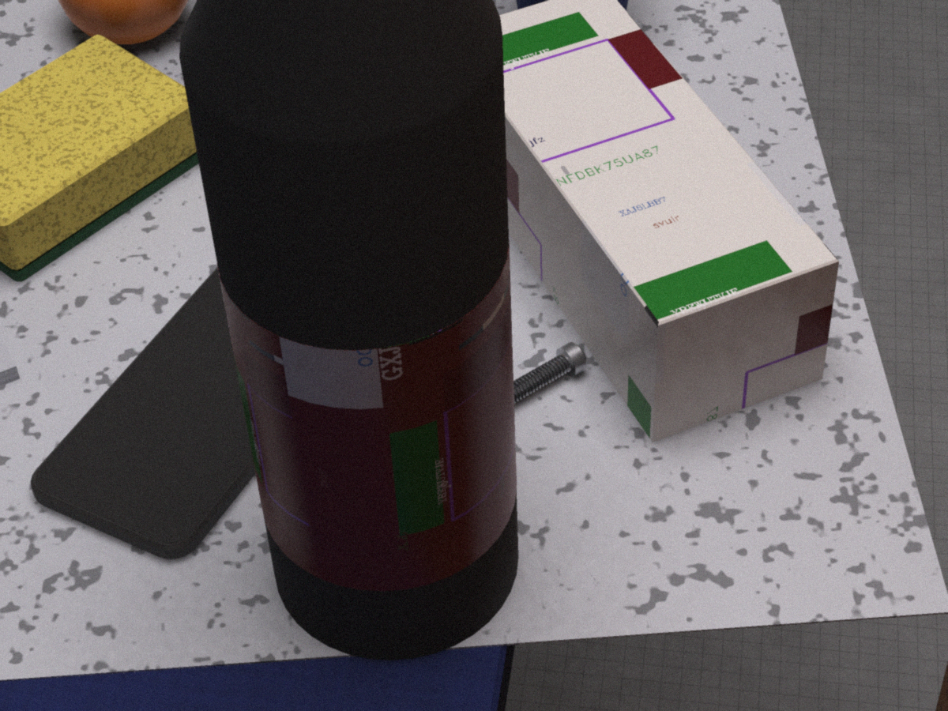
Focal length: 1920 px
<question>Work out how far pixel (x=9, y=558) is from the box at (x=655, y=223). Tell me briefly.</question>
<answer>The actual distance between pixel (x=9, y=558) and the box at (x=655, y=223) is close to 0.266 m.</answer>
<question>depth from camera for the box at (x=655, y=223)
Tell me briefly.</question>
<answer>From the viewpoint of this photo, the box at (x=655, y=223) is 0.714 m away.</answer>
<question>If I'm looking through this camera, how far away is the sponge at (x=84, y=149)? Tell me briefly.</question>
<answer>The z-distance from the camera to the sponge at (x=84, y=149) is 0.802 m.</answer>
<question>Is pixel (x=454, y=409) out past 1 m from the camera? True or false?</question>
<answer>false</answer>
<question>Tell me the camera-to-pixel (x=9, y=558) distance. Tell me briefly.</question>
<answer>From the lens, pixel (x=9, y=558) is about 0.699 m away.</answer>
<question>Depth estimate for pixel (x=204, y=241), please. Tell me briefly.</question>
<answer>The depth of pixel (x=204, y=241) is 0.811 m.</answer>
